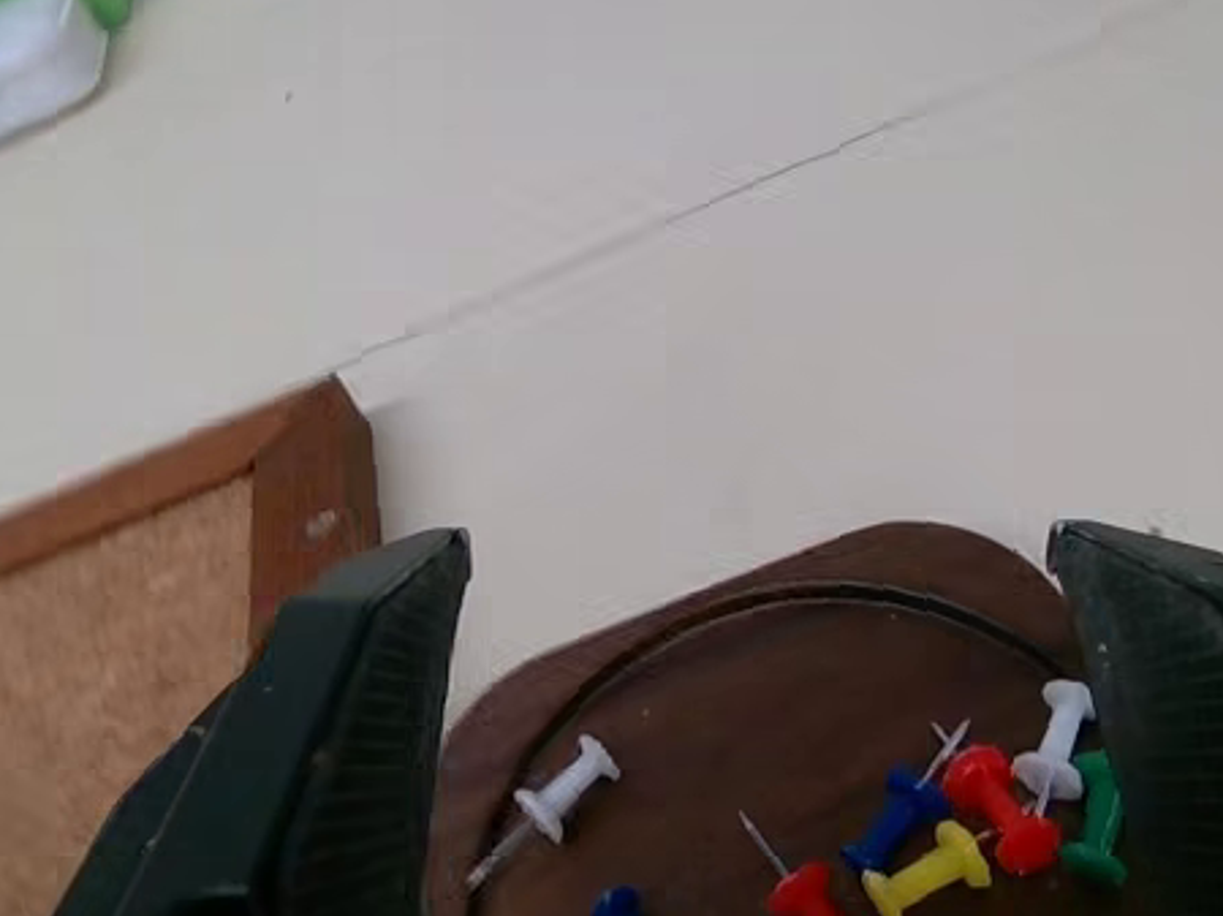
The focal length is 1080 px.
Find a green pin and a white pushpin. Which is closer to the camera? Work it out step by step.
Green pin: pixel (1091, 857), depth ≈ 12.0 cm
White pushpin: pixel (553, 803), depth ≈ 14.3 cm
Depths: 12.0 < 14.3
Answer: green pin
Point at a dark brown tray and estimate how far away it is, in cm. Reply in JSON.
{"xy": [778, 710], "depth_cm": 14.8}
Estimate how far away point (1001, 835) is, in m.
0.123
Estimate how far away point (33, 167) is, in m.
0.384
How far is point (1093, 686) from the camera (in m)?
0.102
